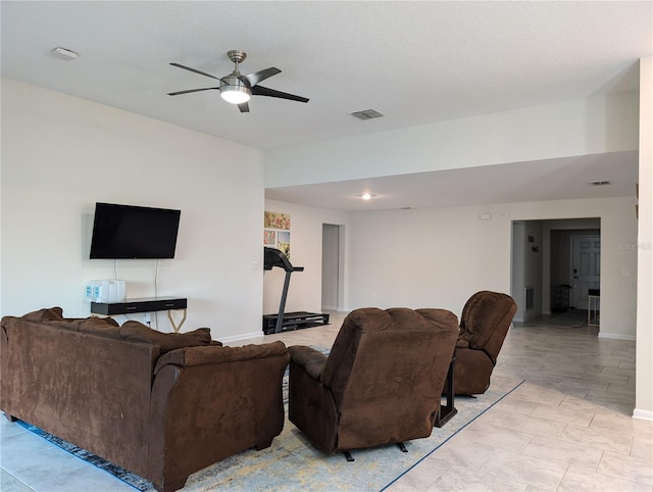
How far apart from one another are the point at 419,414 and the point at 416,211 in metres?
7.46

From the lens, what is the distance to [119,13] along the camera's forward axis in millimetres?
3256

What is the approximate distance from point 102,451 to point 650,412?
4202 millimetres

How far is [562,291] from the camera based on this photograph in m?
12.5

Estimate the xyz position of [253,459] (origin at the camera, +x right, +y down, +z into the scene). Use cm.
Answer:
(-46, 135, 289)

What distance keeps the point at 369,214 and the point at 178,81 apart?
6820mm

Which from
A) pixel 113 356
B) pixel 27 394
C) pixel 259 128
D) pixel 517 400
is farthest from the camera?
pixel 259 128

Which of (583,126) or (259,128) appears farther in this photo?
(259,128)

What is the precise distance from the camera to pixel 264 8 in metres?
3.14

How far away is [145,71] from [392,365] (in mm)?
3538

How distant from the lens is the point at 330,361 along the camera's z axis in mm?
2828

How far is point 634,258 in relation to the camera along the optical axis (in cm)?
784

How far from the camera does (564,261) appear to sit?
12.7 metres

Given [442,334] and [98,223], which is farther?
[98,223]

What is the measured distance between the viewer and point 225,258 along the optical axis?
270 inches

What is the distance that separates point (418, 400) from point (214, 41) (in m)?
3.10

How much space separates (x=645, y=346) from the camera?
389 cm

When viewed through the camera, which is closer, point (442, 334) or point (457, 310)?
point (442, 334)

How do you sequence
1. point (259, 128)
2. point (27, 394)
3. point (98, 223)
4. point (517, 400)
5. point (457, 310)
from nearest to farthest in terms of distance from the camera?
point (27, 394) → point (517, 400) → point (98, 223) → point (259, 128) → point (457, 310)

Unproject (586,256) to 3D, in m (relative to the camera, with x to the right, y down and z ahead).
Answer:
(7.01, 0.29, 12.34)

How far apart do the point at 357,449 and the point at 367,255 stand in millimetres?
7886

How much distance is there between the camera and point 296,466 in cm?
281

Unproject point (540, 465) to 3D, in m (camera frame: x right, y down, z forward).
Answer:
(1.37, 1.41, 2.92)
